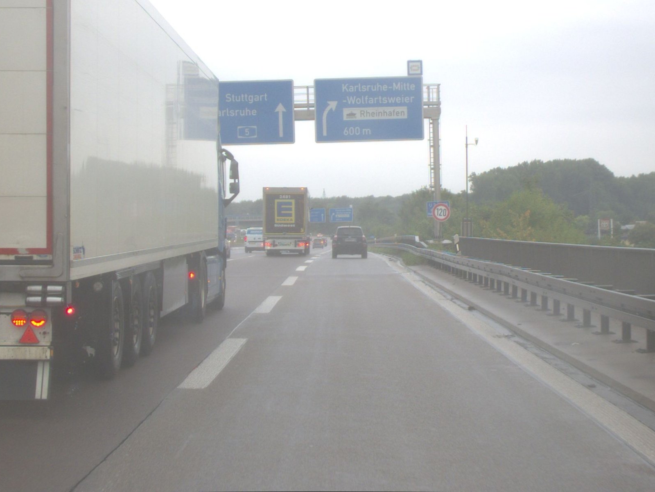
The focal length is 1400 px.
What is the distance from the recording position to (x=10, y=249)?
386 inches

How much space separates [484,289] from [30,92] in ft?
72.9

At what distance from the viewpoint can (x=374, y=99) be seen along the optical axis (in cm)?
7751

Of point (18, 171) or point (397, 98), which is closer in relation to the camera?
point (18, 171)

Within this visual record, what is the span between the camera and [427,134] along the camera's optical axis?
77525 millimetres

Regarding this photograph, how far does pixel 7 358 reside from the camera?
977 centimetres

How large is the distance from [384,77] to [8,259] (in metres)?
68.5

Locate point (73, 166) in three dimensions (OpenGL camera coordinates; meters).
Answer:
(-1.78, 0.55, -9.83)

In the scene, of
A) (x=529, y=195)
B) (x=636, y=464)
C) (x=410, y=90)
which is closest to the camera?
(x=636, y=464)

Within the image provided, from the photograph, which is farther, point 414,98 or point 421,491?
point 414,98

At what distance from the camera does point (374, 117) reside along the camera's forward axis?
7755 centimetres

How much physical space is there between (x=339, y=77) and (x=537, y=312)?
2182 inches

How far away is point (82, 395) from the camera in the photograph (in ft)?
32.2

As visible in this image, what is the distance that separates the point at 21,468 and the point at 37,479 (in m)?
1.45

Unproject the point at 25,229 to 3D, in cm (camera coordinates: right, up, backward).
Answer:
(-211, 11, -975)

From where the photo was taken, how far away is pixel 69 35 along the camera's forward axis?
1010cm

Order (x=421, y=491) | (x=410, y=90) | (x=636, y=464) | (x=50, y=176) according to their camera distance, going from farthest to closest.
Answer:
(x=410, y=90) > (x=50, y=176) > (x=636, y=464) > (x=421, y=491)

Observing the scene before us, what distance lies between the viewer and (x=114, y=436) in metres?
9.92

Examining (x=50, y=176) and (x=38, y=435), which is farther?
(x=50, y=176)

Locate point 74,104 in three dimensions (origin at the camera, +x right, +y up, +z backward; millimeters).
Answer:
(-1779, 987, -9834)

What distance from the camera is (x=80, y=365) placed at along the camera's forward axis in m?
9.86

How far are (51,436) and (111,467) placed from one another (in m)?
0.49

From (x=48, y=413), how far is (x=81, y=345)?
0.52 metres
